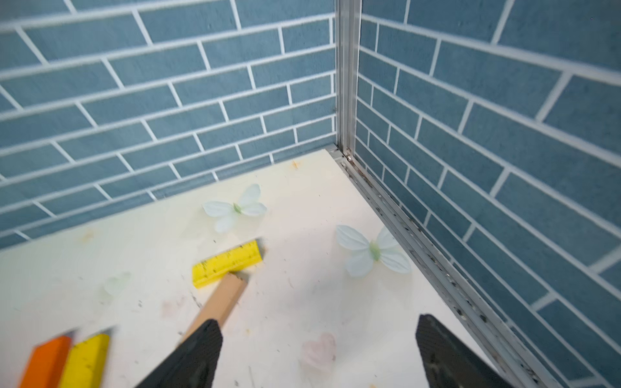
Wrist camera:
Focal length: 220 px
distance, fingertips to the yellow block at pixel [82, 371]: 30 centimeters
